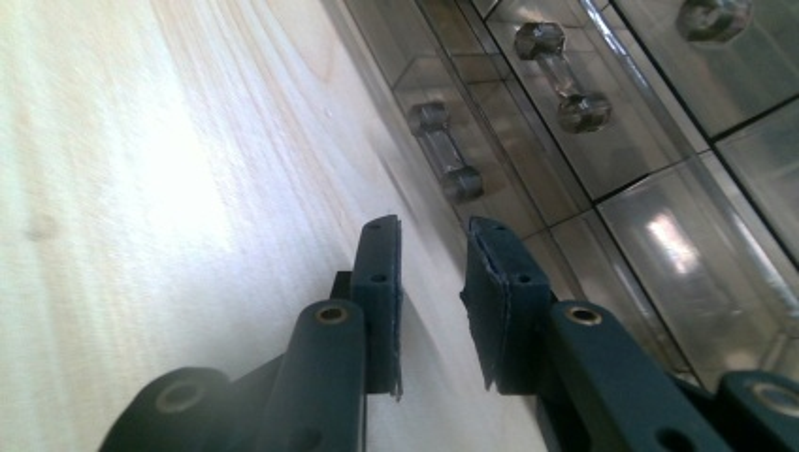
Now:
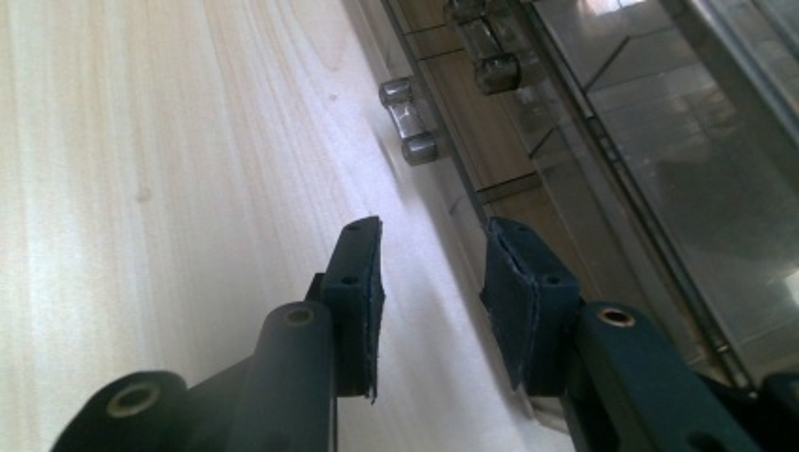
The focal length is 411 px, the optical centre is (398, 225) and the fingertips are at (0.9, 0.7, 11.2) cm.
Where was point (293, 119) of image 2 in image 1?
[281, 132]
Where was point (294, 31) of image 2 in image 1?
[272, 27]
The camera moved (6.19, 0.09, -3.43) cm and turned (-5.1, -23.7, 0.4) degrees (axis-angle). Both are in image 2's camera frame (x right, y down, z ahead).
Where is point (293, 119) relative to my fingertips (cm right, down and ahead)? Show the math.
In image 1: (281, 132)
Lens distortion: small
With the camera's turn undone = (281, 132) rotated by (5.1, 23.7, -0.4) degrees = (453, 96)
Shift in x = 453 − 293 = 160 px
Pixels from centre = 453 − 398 = 55 px
Depth = (focal length × move right − pixels from centre × move ahead) ÷ shift = (411 × 6.19 − 55 × (-3.43)) ÷ 160 = (2544.09 − (-188.65)) ÷ 160 = 2732.74 ÷ 160 = 17.1 cm
Right of the camera = (x − centre x) × depth ÷ focal length = (293 − 398) × 17.1 ÷ 411 = -4.4 cm
Down from the camera = (y − centre y) × depth ÷ focal length = (119 − 225) × 17.1 ÷ 411 = -4.4 cm
Offset = (right, down, depth) − fingertips = (-4.4, -4.4, 17.1) − (0.9, 0.7, 11.2) = (-5.3, -5.1, 5.9) cm
Between the fingers? no
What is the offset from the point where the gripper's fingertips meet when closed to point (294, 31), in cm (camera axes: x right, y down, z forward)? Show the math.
In image 1: (272, 27)
Lens distortion: small
With the camera's turn undone = (272, 27) rotated by (5.1, 23.7, -0.4) degrees = (443, -11)
Shift in x = 443 − 294 = 149 px
Pixels from centre = 443 − 398 = 45 px
Depth = (focal length × move right − pixels from centre × move ahead) ÷ shift = (411 × 6.19 − 45 × (-3.43)) ÷ 149 = (2544.09 − (-154.35)) ÷ 149 = 2698.44 ÷ 149 = 18.1 cm
Right of the camera = (x − centre x) × depth ÷ focal length = (294 − 398) × 18.1 ÷ 411 = -4.6 cm
Down from the camera = (y − centre y) × depth ÷ focal length = (31 − 225) × 18.1 ÷ 411 = -8.5 cm
Offset = (right, down, depth) − fingertips = (-4.6, -8.5, 18.1) − (0.9, 0.7, 11.2) = (-5.5, -9.2, 6.9) cm
Between the fingers? no
